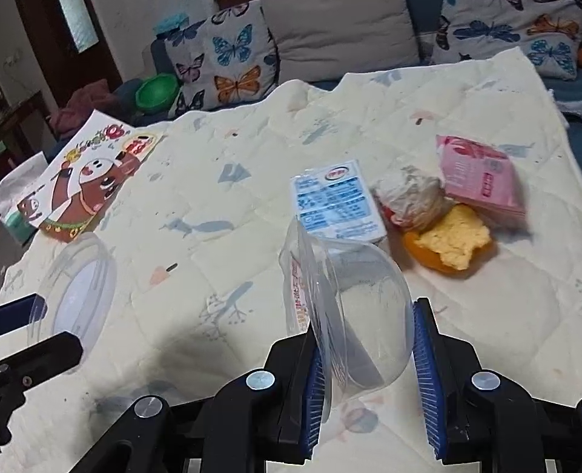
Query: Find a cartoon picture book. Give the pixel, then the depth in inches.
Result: (90, 181), 22 in
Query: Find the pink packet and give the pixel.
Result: (481, 178)
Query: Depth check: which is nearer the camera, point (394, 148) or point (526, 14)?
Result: Point (394, 148) is closer.
